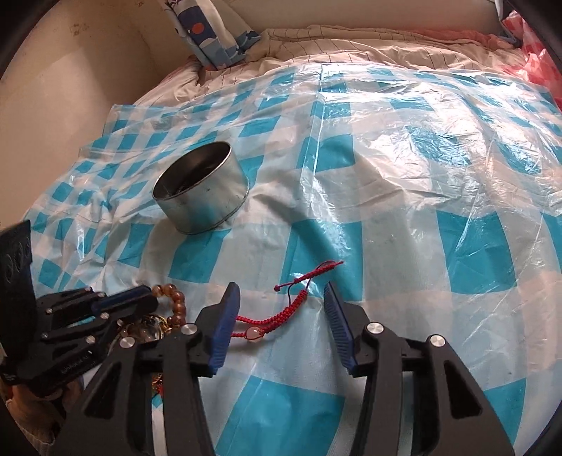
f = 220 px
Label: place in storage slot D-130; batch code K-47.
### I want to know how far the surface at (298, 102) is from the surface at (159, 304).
The distance is about 0.335 meters.

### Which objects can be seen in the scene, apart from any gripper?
Metal cup, red braided cord bracelet, brown beads, patterned fabric, checked plastic sheet

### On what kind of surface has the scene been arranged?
A blue and white checked plastic sheet

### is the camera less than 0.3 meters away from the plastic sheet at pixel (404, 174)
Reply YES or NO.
YES.

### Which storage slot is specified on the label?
The label specifies storage slot D-130.

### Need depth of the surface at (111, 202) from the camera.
Somewhere near 0.320 meters.

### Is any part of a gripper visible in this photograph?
Yes, black gripper fingers are visible at the lower edge.

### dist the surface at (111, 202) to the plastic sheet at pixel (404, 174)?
My estimate is 0.459 meters.

